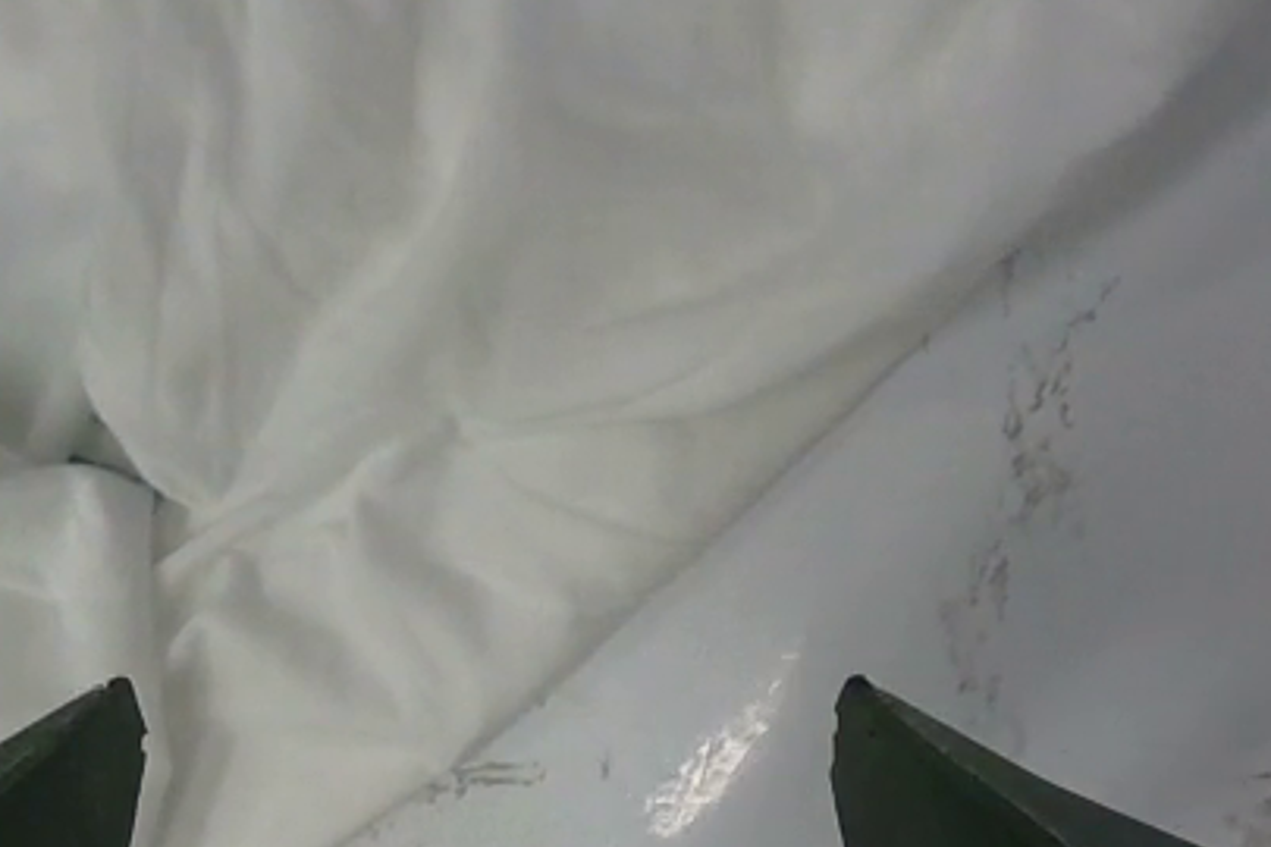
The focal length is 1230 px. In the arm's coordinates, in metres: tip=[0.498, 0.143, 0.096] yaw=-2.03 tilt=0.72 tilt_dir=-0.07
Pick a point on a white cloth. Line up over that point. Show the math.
White cloth: at (466, 174)
Where the gripper would land: (621, 585)
Offset right in the image ~ -0.025 m
Offset up in the image ~ 0.071 m
Image right, in the arm's axes = (cos(yaw), sin(yaw)) = (cos(-2.03), sin(-2.03)) = (-0.443, -0.896)
Image up, in the arm's axes = (-sin(yaw), cos(yaw)) = (0.896, -0.443)
Move = offset right * image right + offset up * image up = -0.025 * (-0.443, -0.896) + 0.071 * (0.896, -0.443) = (0.075, -0.009) m
Target = tip + move = (0.498, 0.143) + (0.075, -0.009) = (0.573, 0.134) m
Length of the move = sqrt(0.075**2 + (-0.009)**2) = 0.076 m
Lined up to begin with (within 0.02 m)? 0.076 >= 0.02, so no
